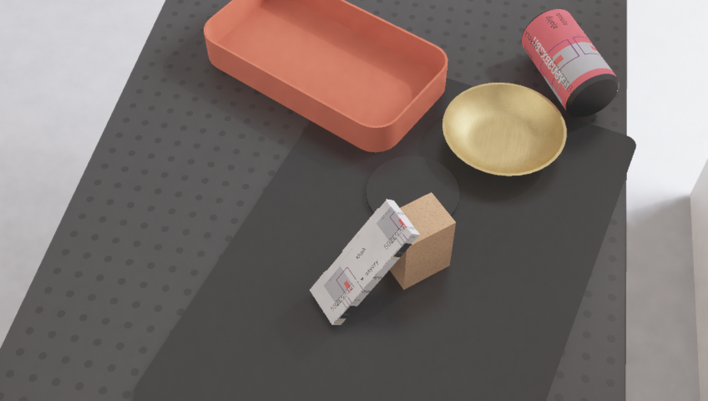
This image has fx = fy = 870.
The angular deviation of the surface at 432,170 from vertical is 90°.
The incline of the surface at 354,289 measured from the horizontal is 46°.
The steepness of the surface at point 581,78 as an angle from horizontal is 31°.
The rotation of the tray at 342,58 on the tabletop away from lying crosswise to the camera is 37°.
